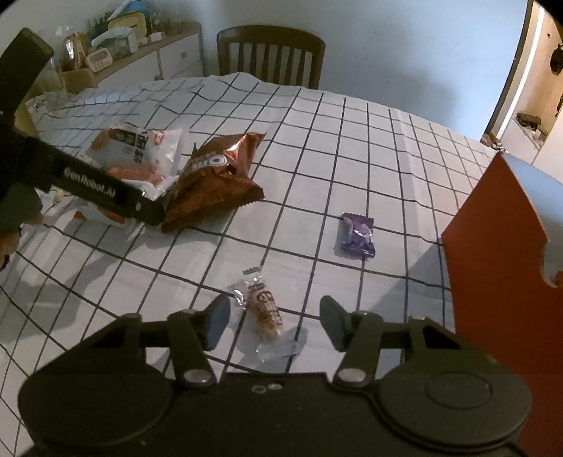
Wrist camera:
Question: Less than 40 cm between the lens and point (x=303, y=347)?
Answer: yes

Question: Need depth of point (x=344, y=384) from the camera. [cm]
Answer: 5.3

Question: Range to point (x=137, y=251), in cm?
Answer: 19.9

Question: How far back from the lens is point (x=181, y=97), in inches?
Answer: 13.9

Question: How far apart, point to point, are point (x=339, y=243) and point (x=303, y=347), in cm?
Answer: 9.0

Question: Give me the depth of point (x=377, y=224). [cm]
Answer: 22.5

